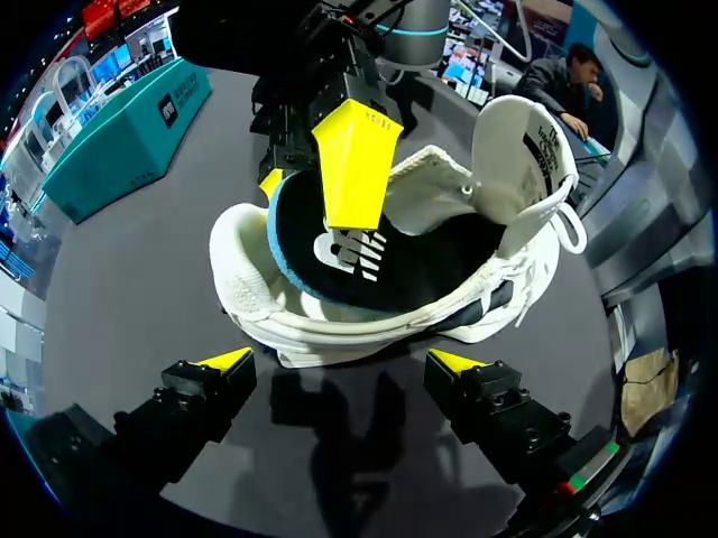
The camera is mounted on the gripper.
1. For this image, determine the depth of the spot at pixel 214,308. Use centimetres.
18.5 centimetres.
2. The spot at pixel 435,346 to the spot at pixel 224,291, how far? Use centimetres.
16.2 centimetres.
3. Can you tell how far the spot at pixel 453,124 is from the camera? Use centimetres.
33.1 centimetres.
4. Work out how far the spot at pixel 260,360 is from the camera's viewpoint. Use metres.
0.169 metres.
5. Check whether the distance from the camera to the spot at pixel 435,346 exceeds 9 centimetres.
Yes.
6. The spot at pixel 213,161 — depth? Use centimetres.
27.0 centimetres.
